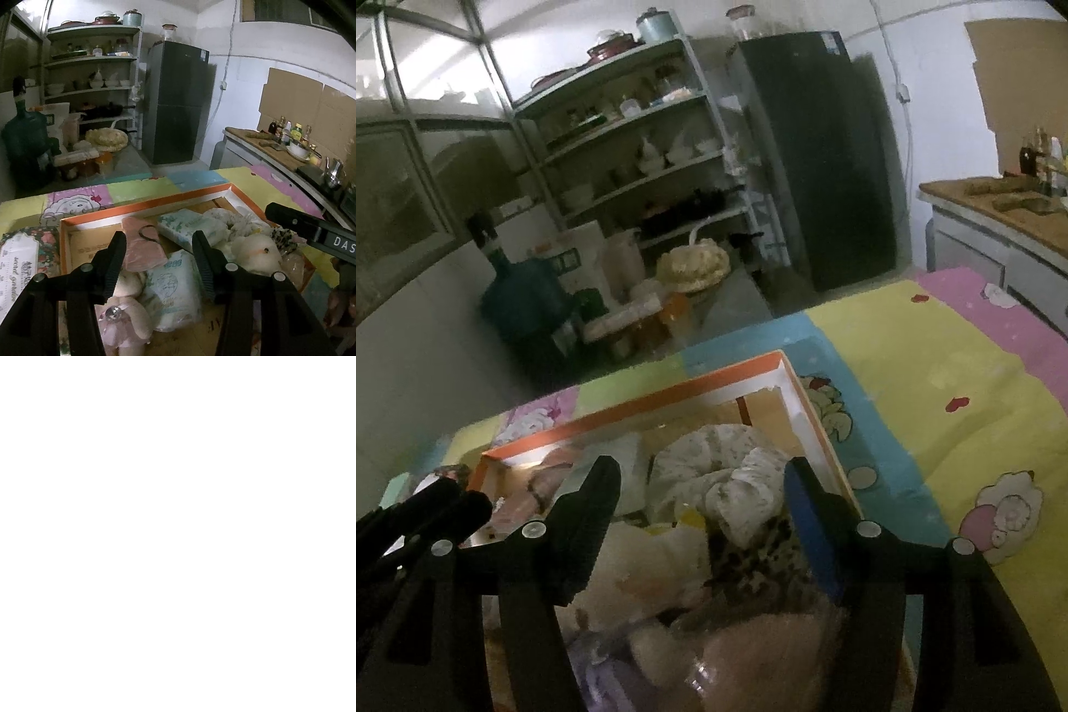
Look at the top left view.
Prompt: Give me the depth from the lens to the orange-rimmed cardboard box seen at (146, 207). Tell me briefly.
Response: That's 9.3 inches.

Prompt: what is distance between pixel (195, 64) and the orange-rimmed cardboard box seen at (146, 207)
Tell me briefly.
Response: 71.7 inches or so.

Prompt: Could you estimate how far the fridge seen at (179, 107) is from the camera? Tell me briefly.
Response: I'd say 69.6 inches.

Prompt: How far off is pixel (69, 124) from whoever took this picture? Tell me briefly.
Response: Pixel (69, 124) sits about 38.7 inches away.

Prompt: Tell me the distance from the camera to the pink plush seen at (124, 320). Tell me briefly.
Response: Roughly 3.8 inches from the viewpoint.

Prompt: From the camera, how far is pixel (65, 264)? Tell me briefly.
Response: Roughly 5.3 inches from the viewpoint.

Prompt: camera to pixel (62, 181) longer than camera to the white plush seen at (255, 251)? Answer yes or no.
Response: Yes

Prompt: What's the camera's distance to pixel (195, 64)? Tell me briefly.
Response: Maybe 59.4 inches.

